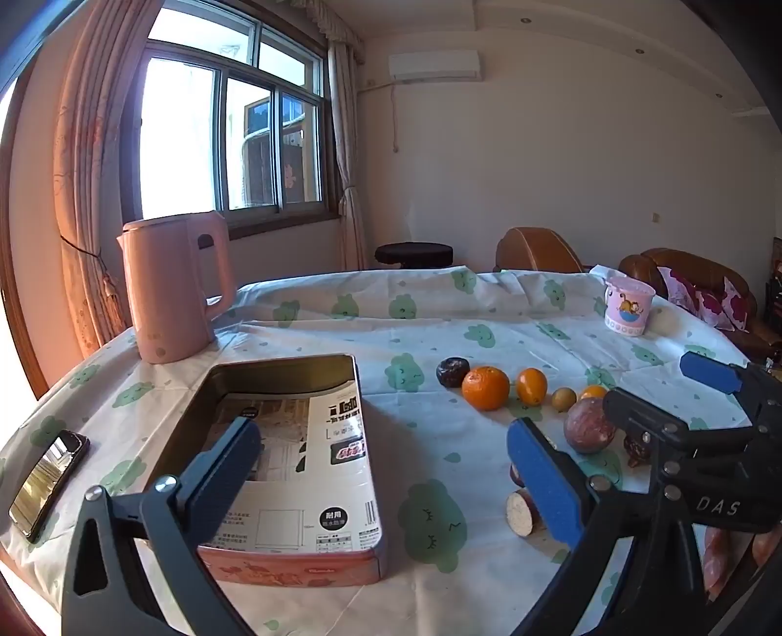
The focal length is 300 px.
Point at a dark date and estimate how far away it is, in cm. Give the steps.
Position in the image: (452, 371)
Endpoints: (443, 386), (459, 357)
Span in the image = √((459 - 443)² + (386 - 357)²) = 33 px
Actual span ≈ 3.6 cm
Depth = focal length · actual span / span in the image = 300 · 3.6 / 33 = 32.7 cm
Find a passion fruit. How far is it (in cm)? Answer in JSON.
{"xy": [590, 426], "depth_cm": 18.5}
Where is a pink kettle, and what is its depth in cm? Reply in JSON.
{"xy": [170, 294], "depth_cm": 35.2}
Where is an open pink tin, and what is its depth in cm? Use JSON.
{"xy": [281, 361], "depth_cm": 28.3}
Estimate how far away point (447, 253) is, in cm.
212.4
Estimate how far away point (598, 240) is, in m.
2.044
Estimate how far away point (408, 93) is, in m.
2.008
